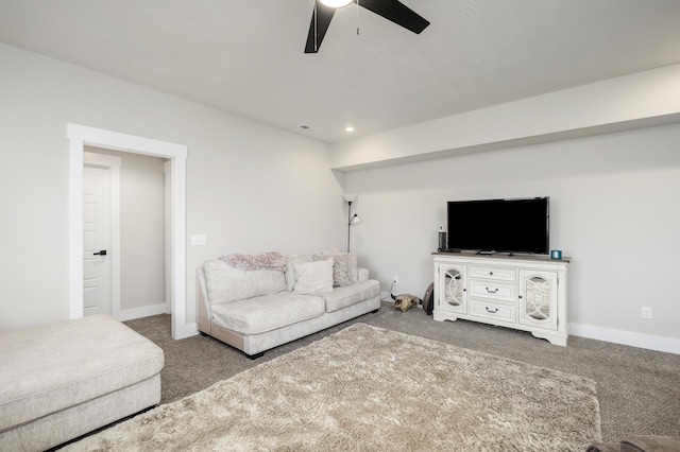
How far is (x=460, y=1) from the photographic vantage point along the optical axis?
1.95m

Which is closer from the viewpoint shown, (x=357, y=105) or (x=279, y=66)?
(x=279, y=66)

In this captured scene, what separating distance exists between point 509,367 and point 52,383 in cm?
316

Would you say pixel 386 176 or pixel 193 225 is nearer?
pixel 193 225

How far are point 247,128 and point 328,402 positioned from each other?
3.35 meters

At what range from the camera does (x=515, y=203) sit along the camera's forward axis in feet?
12.2

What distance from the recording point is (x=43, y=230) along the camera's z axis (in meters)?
2.61

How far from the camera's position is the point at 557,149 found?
369cm

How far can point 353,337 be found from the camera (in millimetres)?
3367

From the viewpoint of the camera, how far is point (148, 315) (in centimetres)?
438

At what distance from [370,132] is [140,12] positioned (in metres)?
3.13

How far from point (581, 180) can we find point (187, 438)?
4.36 meters

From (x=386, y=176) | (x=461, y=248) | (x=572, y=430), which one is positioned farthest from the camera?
(x=386, y=176)

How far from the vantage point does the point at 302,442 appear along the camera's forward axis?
5.80 feet

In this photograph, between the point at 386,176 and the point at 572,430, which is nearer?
the point at 572,430

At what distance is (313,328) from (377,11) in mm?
2958

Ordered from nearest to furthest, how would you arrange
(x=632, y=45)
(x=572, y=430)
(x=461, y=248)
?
(x=572, y=430)
(x=632, y=45)
(x=461, y=248)

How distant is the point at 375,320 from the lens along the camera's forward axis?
13.4 feet

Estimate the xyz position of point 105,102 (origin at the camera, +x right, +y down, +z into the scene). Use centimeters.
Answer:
(-220, -116, 294)

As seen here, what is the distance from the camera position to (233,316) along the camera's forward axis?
118 inches

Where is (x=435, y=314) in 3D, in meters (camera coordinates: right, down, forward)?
(1.26, 1.17, 4.14)

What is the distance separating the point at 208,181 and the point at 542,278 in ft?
12.8

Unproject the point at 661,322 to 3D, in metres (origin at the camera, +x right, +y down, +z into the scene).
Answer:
(3.22, 0.96, 3.14)
